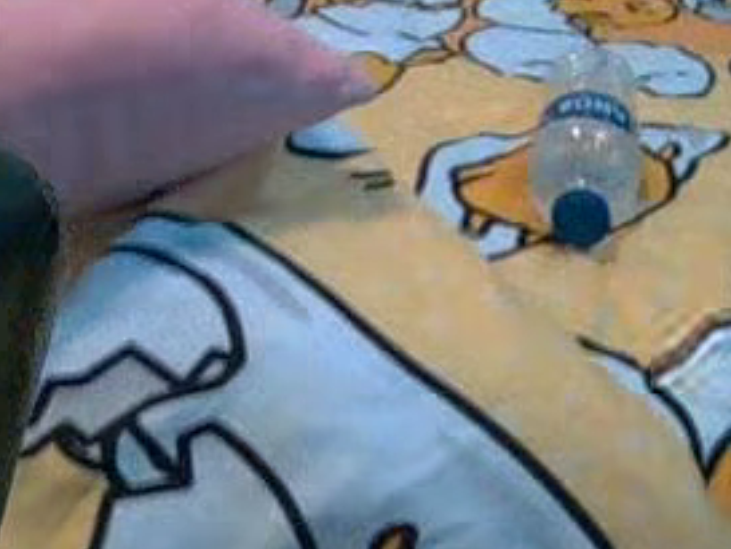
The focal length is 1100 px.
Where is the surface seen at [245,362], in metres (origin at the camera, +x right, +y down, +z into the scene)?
(-0.050, 0.036, 0.447)

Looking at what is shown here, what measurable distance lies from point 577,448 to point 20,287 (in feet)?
1.233

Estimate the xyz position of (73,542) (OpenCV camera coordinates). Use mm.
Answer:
(-112, 102, 424)

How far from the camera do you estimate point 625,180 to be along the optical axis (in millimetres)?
608

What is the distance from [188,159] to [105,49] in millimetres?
70

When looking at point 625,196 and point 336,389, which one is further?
point 625,196

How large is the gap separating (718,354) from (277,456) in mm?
214

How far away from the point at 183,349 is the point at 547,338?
15.4 cm

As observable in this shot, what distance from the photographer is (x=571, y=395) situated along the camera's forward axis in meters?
0.455

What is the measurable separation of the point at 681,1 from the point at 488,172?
467 mm

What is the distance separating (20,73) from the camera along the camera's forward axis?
1.336 ft

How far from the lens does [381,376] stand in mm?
444

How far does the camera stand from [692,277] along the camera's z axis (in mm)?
561

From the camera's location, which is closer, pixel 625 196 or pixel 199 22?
pixel 199 22

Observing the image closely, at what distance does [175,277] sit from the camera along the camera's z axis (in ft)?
1.529

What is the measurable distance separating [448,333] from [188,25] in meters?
0.166

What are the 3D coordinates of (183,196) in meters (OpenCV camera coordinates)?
(-0.084, -0.035, 0.497)

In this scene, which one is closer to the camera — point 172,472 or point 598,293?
point 172,472

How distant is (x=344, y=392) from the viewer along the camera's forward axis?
0.440 m

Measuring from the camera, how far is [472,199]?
616 mm

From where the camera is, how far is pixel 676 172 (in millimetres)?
664
